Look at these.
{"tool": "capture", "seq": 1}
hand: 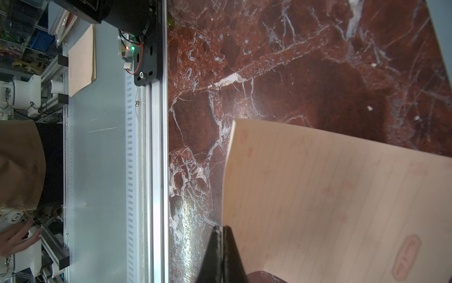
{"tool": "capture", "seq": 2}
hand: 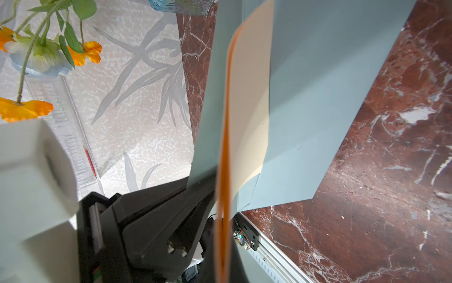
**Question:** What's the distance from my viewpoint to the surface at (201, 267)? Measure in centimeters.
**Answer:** 6.5

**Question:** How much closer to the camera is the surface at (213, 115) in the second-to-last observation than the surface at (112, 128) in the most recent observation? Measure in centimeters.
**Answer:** 32.4

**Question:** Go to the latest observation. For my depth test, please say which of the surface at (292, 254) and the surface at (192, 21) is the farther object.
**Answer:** surface at (192, 21)

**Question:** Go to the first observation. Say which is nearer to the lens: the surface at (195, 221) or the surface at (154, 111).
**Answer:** surface at (195, 221)

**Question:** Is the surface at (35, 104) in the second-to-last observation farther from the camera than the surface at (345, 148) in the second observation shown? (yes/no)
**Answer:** yes

